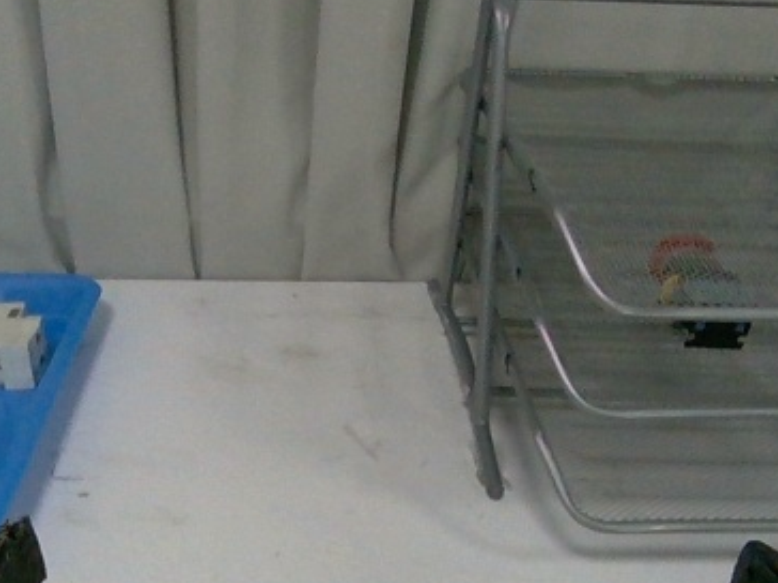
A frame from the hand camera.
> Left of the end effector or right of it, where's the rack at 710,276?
For the rack at 710,276, it's right.
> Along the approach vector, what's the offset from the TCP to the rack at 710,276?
33.4 cm more.
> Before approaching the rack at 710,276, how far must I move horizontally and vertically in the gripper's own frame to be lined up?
Move 21.3 cm to the right and 12.1 cm down.
